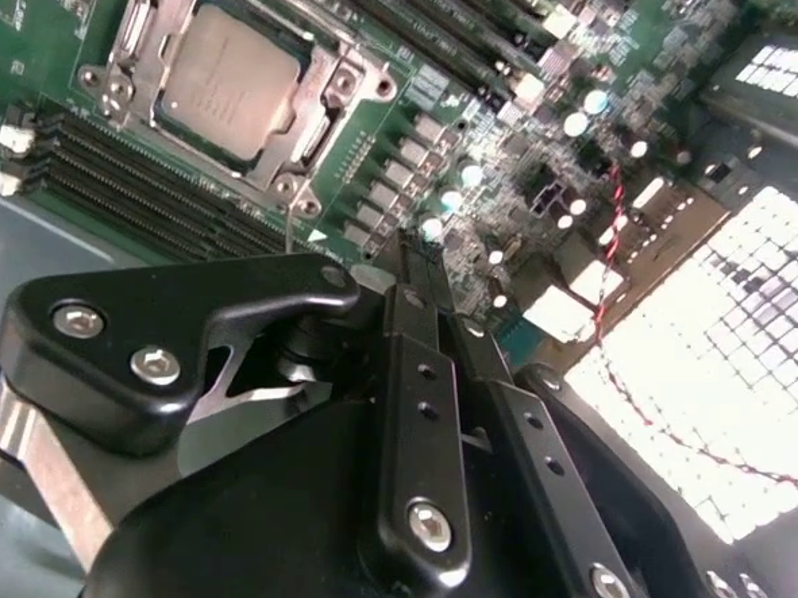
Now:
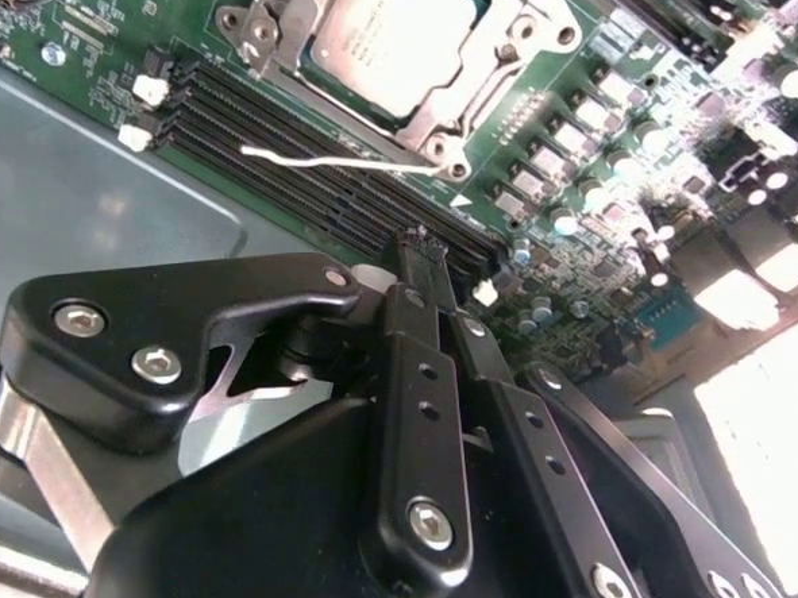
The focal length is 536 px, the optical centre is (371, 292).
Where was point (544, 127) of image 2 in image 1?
[379, 166]
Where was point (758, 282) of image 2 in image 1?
[574, 297]
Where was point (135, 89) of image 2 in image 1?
[0, 139]
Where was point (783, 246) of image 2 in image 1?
[587, 264]
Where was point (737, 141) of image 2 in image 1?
[543, 174]
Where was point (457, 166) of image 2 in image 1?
[309, 204]
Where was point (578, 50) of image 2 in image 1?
[396, 99]
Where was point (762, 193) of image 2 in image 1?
[568, 218]
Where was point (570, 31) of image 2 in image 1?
[387, 84]
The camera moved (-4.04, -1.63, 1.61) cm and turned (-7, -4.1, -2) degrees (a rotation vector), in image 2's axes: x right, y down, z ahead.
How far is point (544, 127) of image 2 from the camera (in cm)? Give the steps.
Same point in image 1: (379, 166)
Lens distortion: small
With the camera's turn undone = (379, 166) rotated by (7, 4.1, 2) degrees = (424, 95)
Shift in x = 424 - 544 = -120 px
Pixels from centre = 424 - 371 = 53 px
Depth = (focal length · move right - pixels from centre · move ahead) / shift = (536 · (-4.04) - 53 · 1.61) / (-120) = (-2165.44 - 85.33) / (-120) = -2250.77 / (-120) = 18.8 cm
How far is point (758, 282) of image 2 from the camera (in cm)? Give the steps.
Same point in image 1: (574, 297)
Lens distortion: small
With the camera's turn undone = (574, 297) rotated by (7, 4.1, 2) degrees = (621, 238)
Shift in x = 621 - 758 = -137 px
Pixels from centre = 621 - 371 = 250 px
Depth = (focal length · move right - pixels from centre · move ahead) / shift = (536 · (-4.04) - 250 · 1.61) / (-137) = (-2165.44 - 402.5) / (-137) = -2567.94 / (-137) = 18.7 cm
